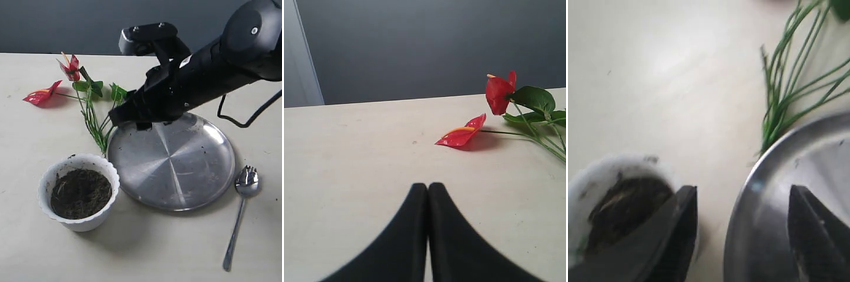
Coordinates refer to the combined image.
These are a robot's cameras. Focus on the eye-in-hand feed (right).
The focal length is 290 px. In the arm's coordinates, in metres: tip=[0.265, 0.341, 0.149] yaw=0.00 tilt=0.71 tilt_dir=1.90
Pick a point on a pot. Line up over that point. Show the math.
Pot: at (575, 194)
Where the gripper would land: (787, 214)
Offset right in the picture ~ -0.157 m
Offset up in the picture ~ 0.013 m
Picture right, in the arm's axes = (cos(yaw), sin(yaw)) = (cos(0.00), sin(0.00)) = (1.000, 0.000)
Picture up, in the arm's axes = (-sin(yaw), cos(yaw)) = (0.000, 1.000)
Move = offset right * picture right + offset up * picture up = -0.157 * (1.000, 0.000) + 0.013 * (0.000, 1.000) = (-0.157, 0.013) m
New position = tip + move = (0.265, 0.341) + (-0.157, 0.013) = (0.108, 0.354) m
Length of the move = sqrt((-0.157)**2 + 0.013**2) = 0.158 m
Lined up to begin with (within 0.02 m)? 0.158 >= 0.02, so no
